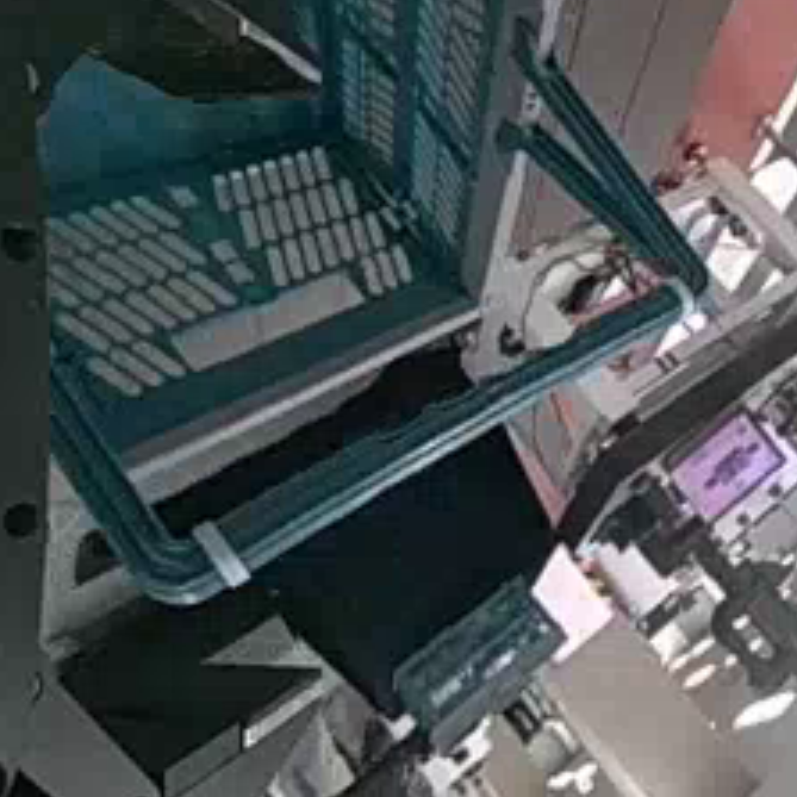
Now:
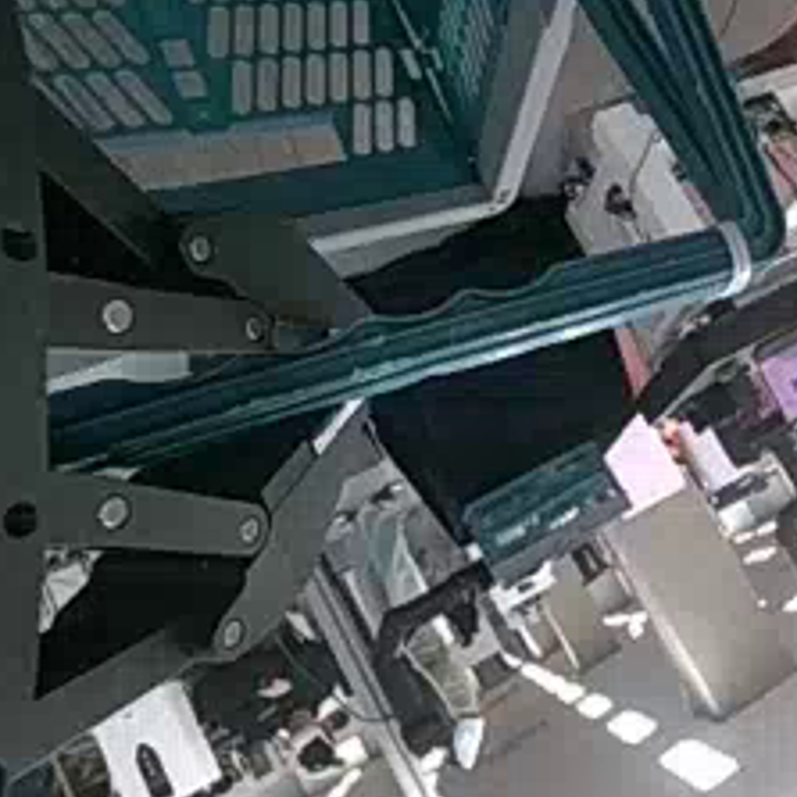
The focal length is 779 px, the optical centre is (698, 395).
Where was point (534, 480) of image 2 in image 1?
[464, 628]
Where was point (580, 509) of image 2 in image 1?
[516, 650]
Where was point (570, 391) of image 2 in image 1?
[488, 533]
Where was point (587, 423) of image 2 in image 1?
[510, 562]
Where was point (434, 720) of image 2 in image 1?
out of view
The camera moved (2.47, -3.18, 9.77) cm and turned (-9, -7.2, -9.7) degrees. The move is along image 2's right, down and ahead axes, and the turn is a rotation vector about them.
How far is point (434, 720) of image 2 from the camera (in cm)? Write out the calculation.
In image 1: out of view, so can't triangulate
Estimated depth: about 238.0 cm
